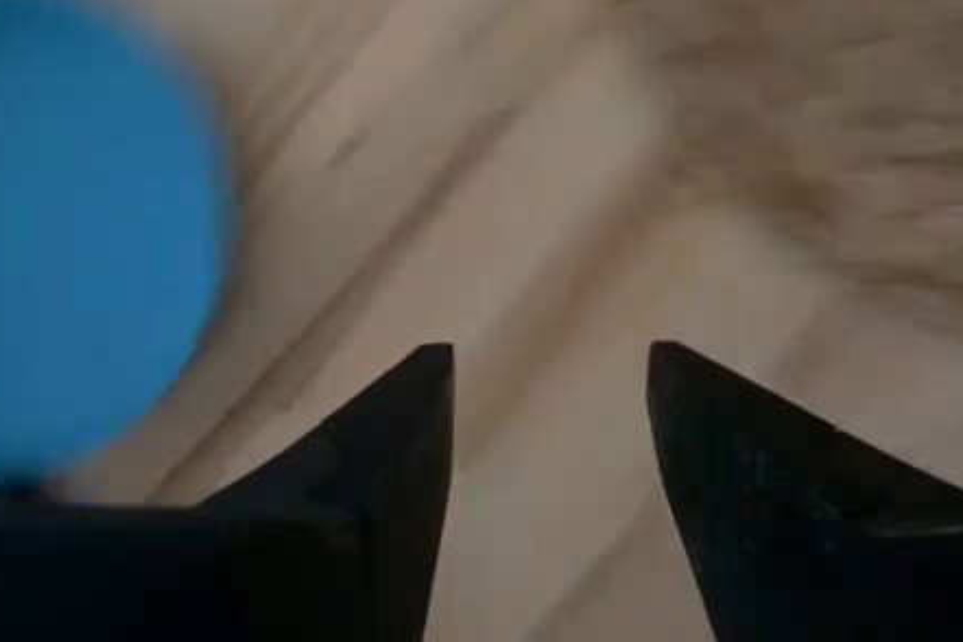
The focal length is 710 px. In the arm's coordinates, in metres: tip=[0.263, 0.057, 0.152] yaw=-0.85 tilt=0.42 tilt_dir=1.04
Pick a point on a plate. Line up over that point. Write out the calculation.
Plate: at (3, 228)
Where the gripper would land: (584, 323)
Error right in the image ≈ -0.251 m
Error up in the image ≈ 0.040 m
Image right, in the arm's axes = (cos(yaw), sin(yaw)) = (cos(-0.85), sin(-0.85)) = (0.660, -0.751)
Image up, in the arm's axes = (-sin(yaw), cos(yaw)) = (0.751, 0.660)
Move = error right × image right + error up × image up = -0.251 × (0.660, -0.751) + 0.040 × (0.751, 0.660) = (-0.136, 0.215) m
New position = tip + move = (0.263, 0.057) + (-0.136, 0.215) = (0.127, 0.272) m
Distance to move = √((-0.136)² + 0.215²) = 0.254 m
Lined up before the move (within 0.02 m)? 0.254 ≥ 0.02, so no
